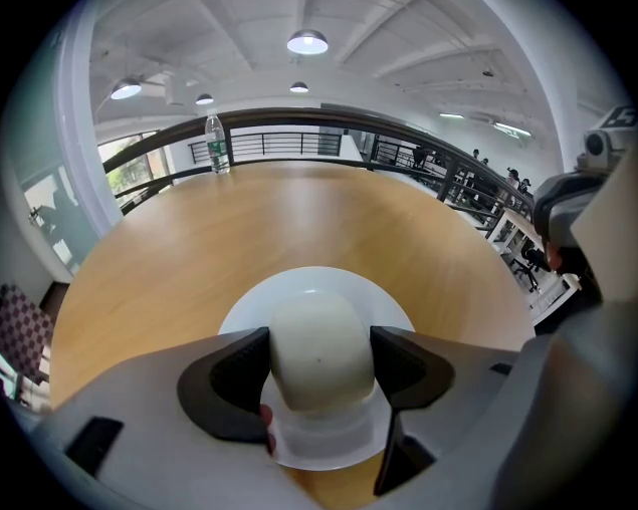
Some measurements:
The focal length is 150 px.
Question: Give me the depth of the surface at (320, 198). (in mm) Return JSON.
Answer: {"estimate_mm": 297}

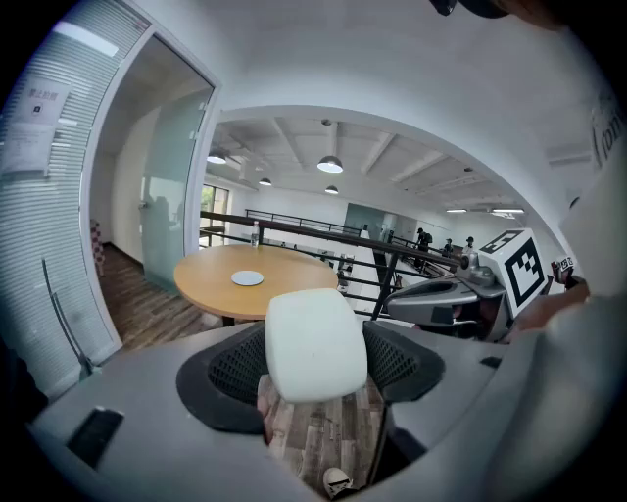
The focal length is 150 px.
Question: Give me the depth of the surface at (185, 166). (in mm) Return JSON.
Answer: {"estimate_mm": 1069}

